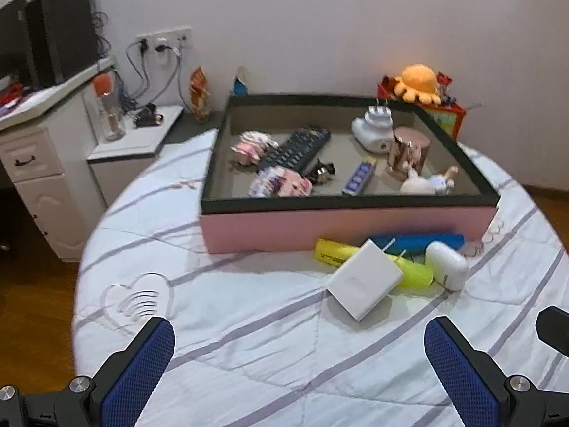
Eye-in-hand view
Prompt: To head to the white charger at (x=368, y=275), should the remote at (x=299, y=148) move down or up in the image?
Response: Down

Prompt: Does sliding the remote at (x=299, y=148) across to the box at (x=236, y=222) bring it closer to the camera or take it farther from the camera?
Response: Closer

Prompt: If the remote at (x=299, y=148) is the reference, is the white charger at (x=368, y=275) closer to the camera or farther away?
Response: Closer

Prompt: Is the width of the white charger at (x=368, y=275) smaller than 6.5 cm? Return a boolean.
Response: True

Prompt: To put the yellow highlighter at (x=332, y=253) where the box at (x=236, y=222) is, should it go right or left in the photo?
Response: Left

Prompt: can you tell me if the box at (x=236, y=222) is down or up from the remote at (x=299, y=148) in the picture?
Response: Down

